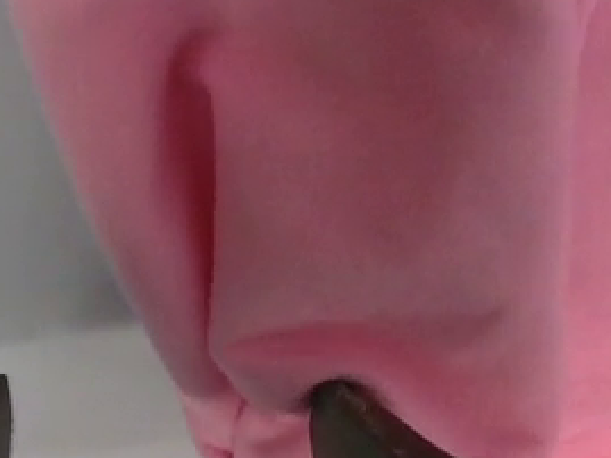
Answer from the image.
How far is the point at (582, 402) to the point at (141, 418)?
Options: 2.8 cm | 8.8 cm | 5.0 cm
8.8 cm
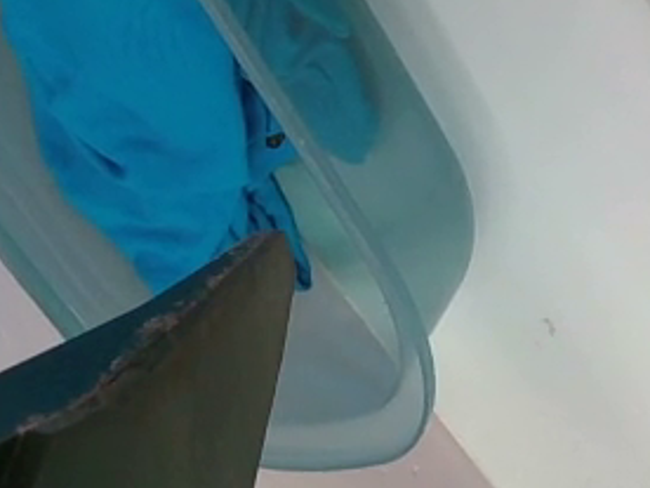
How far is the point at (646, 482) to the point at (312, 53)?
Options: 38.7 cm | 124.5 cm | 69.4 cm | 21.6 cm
21.6 cm
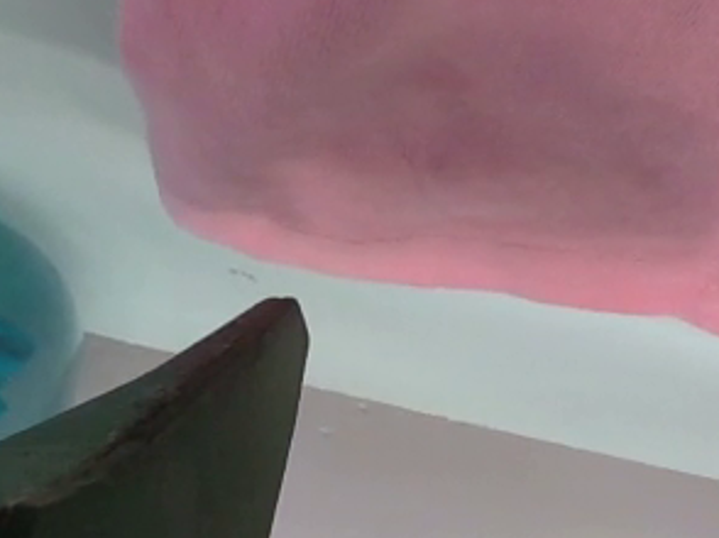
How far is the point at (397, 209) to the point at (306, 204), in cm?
1.6 cm
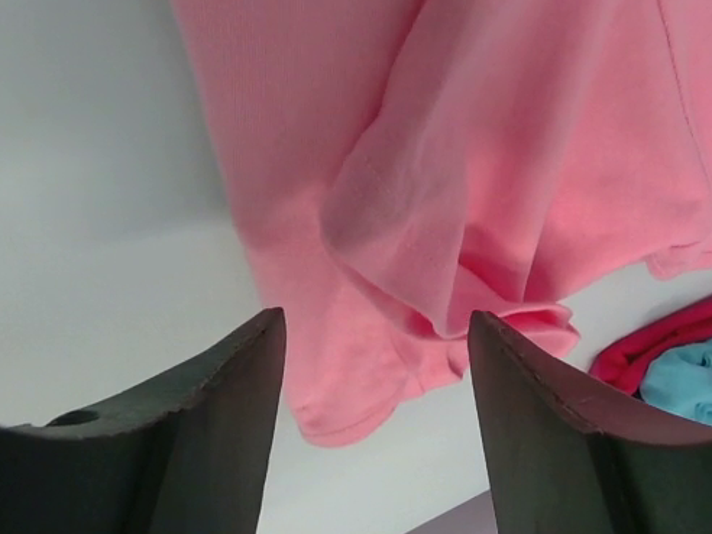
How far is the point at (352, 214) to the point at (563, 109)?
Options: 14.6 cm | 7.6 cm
7.6 cm
